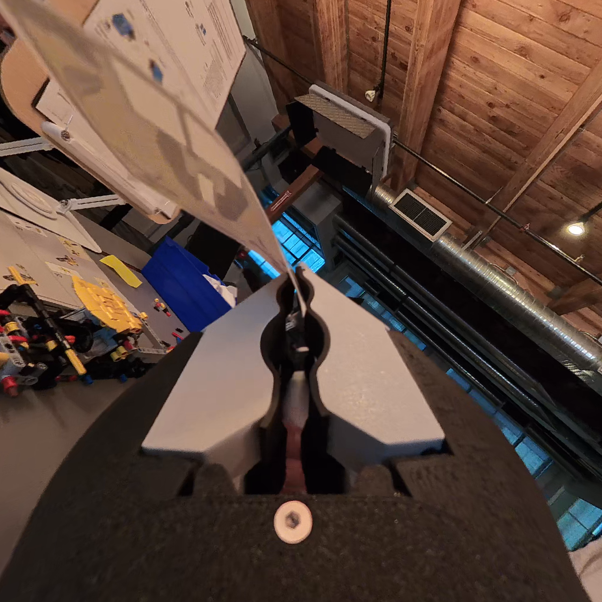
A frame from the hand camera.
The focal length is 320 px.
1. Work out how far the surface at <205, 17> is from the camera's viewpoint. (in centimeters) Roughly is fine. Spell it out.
fifty-eight centimetres
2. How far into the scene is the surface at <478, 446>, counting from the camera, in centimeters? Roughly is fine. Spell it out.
six centimetres
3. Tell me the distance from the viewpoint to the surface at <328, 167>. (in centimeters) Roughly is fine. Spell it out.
one hundred six centimetres
